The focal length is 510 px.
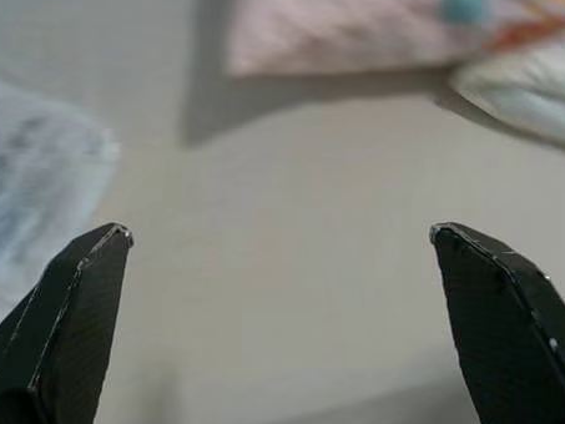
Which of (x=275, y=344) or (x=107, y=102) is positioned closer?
(x=275, y=344)

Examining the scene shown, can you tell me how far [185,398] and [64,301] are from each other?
11.97 inches

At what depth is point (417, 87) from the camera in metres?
0.457

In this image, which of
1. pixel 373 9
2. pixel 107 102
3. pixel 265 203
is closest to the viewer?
pixel 373 9

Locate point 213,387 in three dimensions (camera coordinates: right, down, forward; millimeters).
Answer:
(-48, 121, 358)

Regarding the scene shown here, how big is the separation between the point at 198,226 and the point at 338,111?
15.9cm

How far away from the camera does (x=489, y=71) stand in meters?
0.403

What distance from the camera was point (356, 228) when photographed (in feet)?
1.317

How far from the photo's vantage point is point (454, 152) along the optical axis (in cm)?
42.6

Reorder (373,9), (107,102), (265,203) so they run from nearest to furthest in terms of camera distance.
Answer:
(373,9) → (265,203) → (107,102)

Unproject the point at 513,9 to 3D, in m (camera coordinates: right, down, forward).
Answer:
(0.163, -0.144, 0.368)

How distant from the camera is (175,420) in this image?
0.351 metres

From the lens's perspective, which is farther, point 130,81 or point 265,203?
point 130,81

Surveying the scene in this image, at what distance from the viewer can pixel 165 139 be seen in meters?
0.454

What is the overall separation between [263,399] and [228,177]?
17.6 centimetres

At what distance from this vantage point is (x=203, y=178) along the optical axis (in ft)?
1.414

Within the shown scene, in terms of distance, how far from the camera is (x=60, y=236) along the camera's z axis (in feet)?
1.340

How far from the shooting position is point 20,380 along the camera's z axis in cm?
6.5

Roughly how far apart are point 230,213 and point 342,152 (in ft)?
0.352

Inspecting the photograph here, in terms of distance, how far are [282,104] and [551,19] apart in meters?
0.215

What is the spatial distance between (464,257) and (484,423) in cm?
2.9

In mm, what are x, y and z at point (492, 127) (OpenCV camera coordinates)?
(173, -70, 434)
